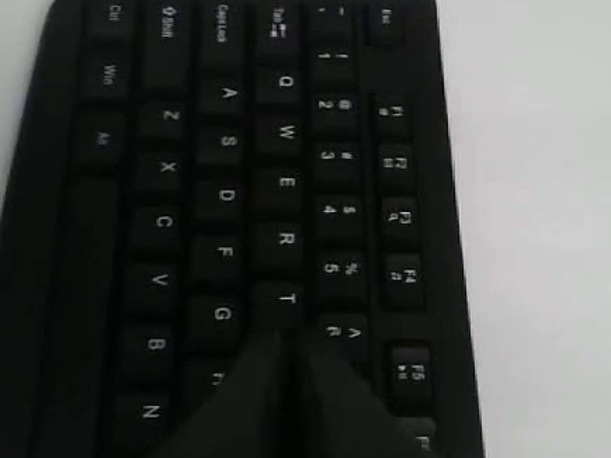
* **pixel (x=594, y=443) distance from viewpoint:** 21.6 centimetres
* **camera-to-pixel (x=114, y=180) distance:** 21.2 centimetres
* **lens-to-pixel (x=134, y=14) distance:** 23.4 centimetres
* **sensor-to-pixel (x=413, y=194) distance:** 21.8 centimetres
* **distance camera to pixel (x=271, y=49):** 23.3 centimetres
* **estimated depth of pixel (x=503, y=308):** 22.7 centimetres
